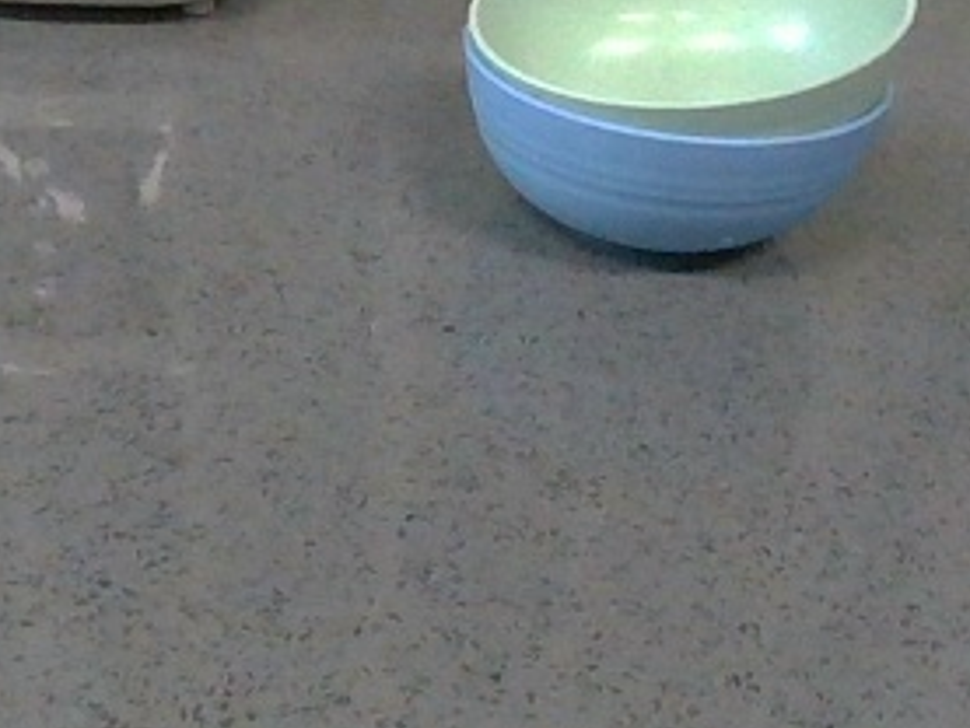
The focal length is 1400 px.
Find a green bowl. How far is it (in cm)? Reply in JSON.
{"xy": [688, 19], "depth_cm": 48.7}
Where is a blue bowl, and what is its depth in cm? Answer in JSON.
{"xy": [674, 166], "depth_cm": 39.7}
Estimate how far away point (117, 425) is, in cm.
36.0
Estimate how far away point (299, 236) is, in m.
0.444
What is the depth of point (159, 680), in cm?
28.7
